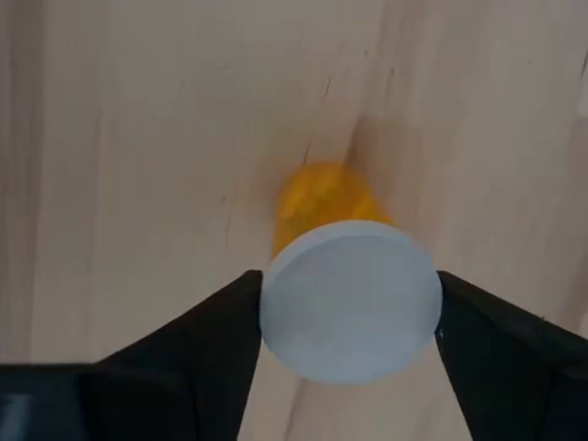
The white cap near (349,303) measures 4.2 centimetres across.
The white cap near (349,303) appears at a camera distance of 8.9 centimetres.
